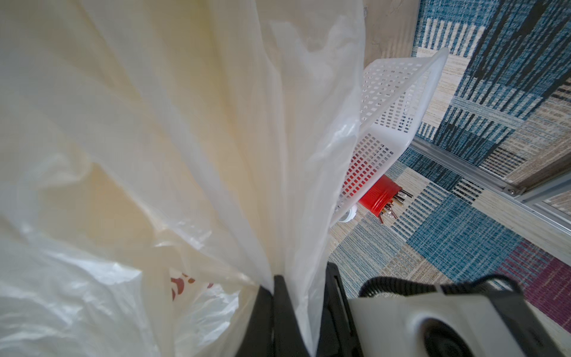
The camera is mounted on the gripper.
> Guess how far pixel (439, 311) is from the lens.
A. 8.4 centimetres
B. 39.4 centimetres
C. 18.2 centimetres
D. 85.6 centimetres
A. 8.4 centimetres
> Say how far pixel (448, 238) is from pixel (401, 161).
A. 14.1 centimetres
B. 27.9 centimetres
B. 27.9 centimetres
> At what distance from the camera does pixel (401, 161) appear?
A. 76.9 centimetres
B. 166.9 centimetres
A. 76.9 centimetres
